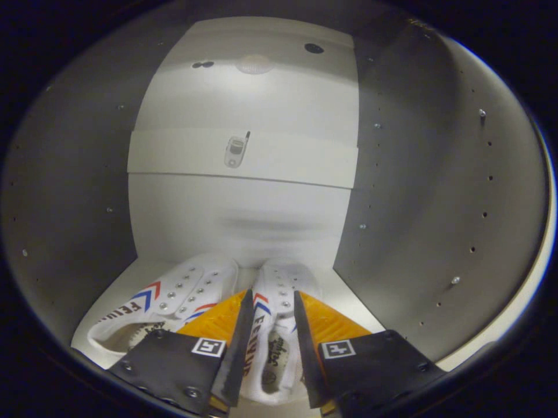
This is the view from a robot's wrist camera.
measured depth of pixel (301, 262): 28.3 centimetres
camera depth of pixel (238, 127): 22.4 centimetres
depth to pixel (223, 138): 22.3 centimetres
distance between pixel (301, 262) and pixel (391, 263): 14.6 centimetres
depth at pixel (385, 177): 19.4 centimetres
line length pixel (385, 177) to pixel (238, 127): 19.5 centimetres
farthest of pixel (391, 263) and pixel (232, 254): pixel (232, 254)
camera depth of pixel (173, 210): 23.3 centimetres
